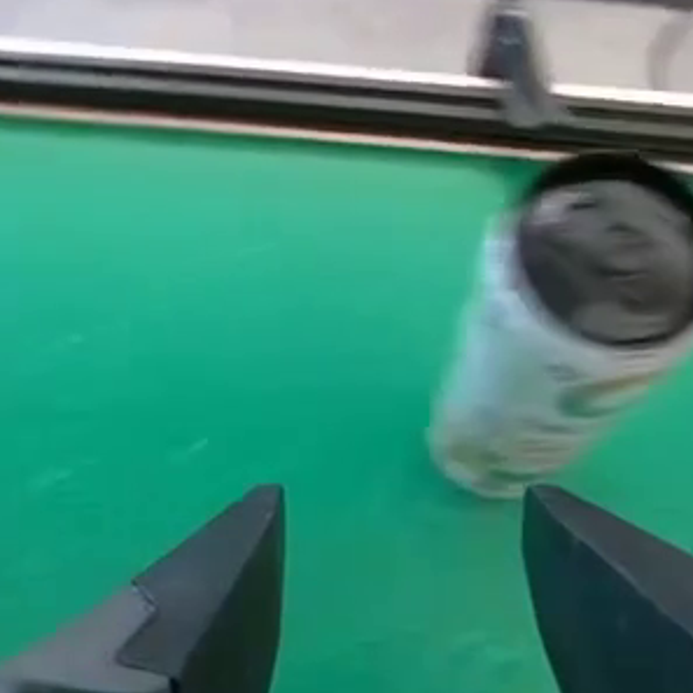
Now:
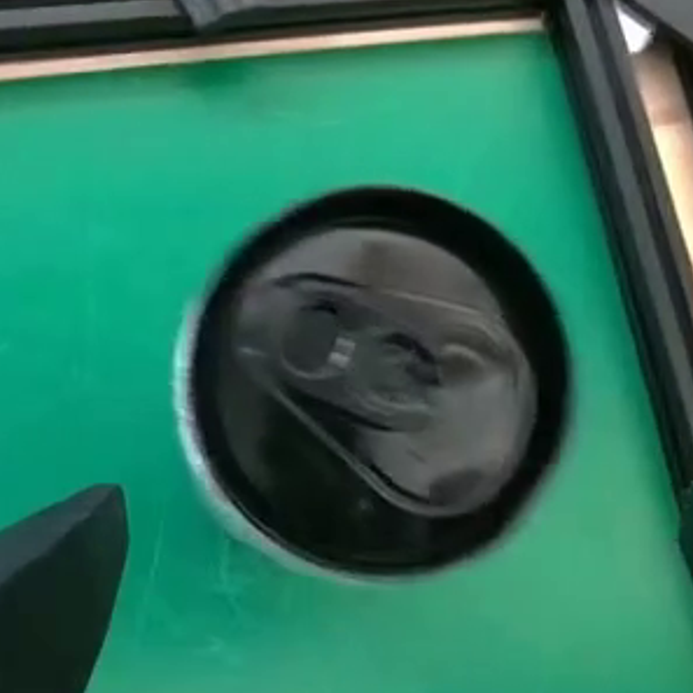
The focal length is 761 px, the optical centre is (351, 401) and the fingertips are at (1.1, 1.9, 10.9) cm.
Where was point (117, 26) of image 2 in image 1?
[456, 122]
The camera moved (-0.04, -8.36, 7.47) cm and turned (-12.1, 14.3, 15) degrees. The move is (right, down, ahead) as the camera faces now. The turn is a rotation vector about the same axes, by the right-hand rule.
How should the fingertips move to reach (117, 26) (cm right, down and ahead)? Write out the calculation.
Same point in image 1: (456, 122)
Lens distortion: small
Corrected for the turn = (456, 122) rotated by (12.1, -14.3, -15) degrees = (159, -76)
Disparity in y = -76 - 26 = -102 px
Pixels from centre = -76 - 401 = -477 px
Depth = (focal length · move down - pixels from centre · move ahead) / disparity = (761 · (-8.36) - (-477) · 7.47) / (-102) = (-6361.96 - (-3563.19)) / (-102) = -2798.77 / (-102) = 27.4 cm
Right of the camera ≈ -8.5 cm
Down from the camera ≈ -13.7 cm
Offset = (right, down, depth) - fingertips = (-8.5, -13.7, 27.4) - (1.1, 1.9, 10.9) = (-9.6, -15.6, 16.5) cm
Between the fingers? no
